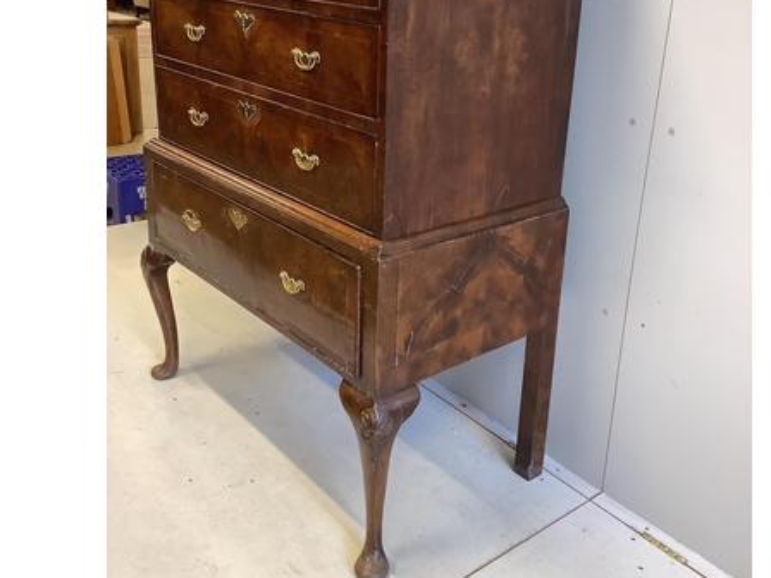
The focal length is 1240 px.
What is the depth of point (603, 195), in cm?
273.8
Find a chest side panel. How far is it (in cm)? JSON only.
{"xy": [475, 66], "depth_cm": 240.1}
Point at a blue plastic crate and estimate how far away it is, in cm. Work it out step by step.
Pixel: (126, 188)
Endpoints: (119, 224), (128, 155)
Span in pixels = √((128 − 119)² + (224 − 155)²) = 70 px
True span ≈ 24.9 cm
Distance = focal length × true span / span in pixels = 1240 × 24.9 / 70 = 441.1 cm
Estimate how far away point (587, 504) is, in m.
2.821
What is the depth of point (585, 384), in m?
2.863
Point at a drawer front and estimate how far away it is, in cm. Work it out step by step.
Pixel: (274, 49)
Endpoints: (155, 18), (377, 76)
Span in pixels = √((377 − 155)² + (76 − 18)²) = 229 px
True span ≈ 46.1 cm
Distance = focal length × true span / span in pixels = 1240 × 46.1 / 229 = 249.6 cm
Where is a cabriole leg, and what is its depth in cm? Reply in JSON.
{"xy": [376, 463], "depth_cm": 248.9}
